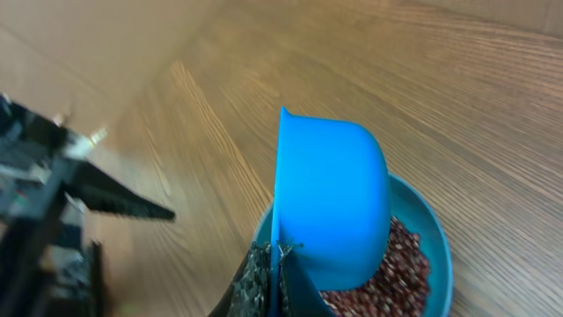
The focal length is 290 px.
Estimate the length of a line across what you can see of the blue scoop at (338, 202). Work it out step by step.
True size ≈ 4.1 cm
Endpoints: (274, 197), (389, 206)
Size in pixels = √((389 − 274)² + (206 − 197)²) = 115 px
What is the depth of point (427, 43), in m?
0.408
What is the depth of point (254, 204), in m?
0.434
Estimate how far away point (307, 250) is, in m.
0.093
